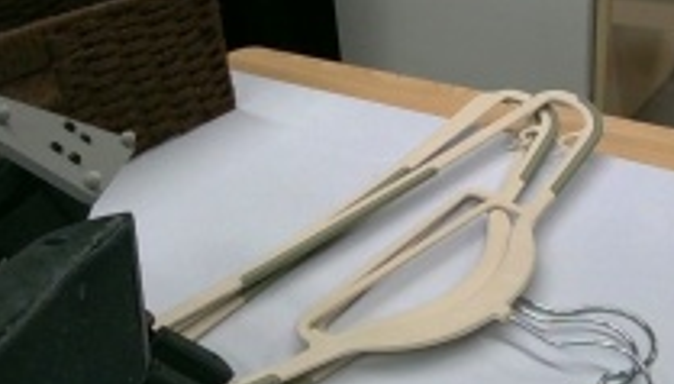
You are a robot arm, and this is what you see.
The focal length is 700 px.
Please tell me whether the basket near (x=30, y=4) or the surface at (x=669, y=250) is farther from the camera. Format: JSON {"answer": "basket near (x=30, y=4)"}
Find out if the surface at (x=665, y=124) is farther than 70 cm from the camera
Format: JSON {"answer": true}
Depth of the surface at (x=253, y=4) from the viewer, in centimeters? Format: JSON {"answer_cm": 161.9}
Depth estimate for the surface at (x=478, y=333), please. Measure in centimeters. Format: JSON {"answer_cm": 33.9}
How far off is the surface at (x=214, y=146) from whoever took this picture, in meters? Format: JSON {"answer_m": 0.564}
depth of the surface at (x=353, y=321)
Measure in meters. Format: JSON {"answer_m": 0.363}
